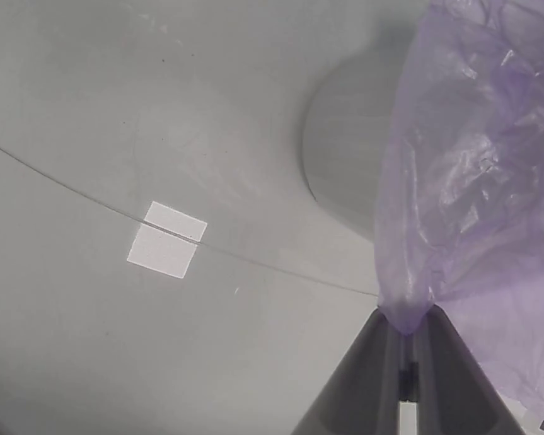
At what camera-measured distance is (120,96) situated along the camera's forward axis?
22.0 centimetres

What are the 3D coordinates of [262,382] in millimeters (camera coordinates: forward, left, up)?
(325, 17, -162)

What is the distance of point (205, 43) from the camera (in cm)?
22.9

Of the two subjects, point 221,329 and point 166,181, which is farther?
point 221,329

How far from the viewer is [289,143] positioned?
27.8 cm

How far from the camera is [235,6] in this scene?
8.94 inches

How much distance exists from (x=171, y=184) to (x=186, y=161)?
0.79 inches

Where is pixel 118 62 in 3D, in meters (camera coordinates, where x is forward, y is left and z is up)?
(0.212, 0.112, 0.097)

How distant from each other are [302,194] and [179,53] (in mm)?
153

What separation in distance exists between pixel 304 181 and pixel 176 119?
4.70 inches

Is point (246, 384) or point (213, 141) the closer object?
point (213, 141)

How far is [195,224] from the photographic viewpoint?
0.264m

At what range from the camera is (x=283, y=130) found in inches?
10.74

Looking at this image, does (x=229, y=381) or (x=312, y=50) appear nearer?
(x=312, y=50)

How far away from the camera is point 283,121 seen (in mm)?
270

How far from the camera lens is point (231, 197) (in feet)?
0.886

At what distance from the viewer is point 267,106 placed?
0.262m

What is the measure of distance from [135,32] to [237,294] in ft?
0.704

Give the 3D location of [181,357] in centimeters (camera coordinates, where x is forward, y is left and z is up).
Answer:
(28.5, 8.0, -11.7)

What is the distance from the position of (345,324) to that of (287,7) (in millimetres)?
320
